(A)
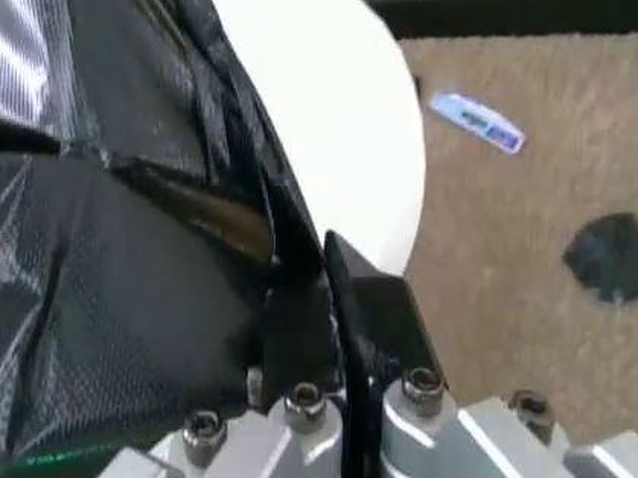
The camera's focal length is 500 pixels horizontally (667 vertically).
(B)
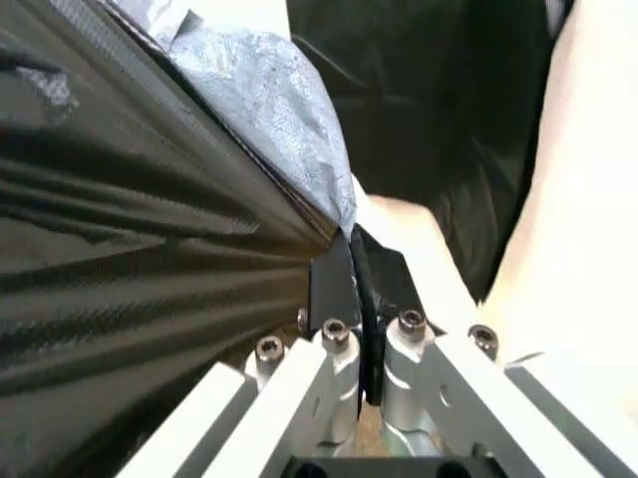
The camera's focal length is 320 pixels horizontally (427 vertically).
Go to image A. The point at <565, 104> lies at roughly 51.4cm from the camera.
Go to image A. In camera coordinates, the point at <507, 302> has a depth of 46.4cm.
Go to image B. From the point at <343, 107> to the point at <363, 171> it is 7.6cm.
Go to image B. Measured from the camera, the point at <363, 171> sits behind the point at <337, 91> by 5.9cm.
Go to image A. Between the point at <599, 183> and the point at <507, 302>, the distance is 11.7cm.
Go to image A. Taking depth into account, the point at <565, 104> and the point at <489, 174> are 8.9cm apart.
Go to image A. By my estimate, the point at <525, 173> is 50.4cm from the camera.
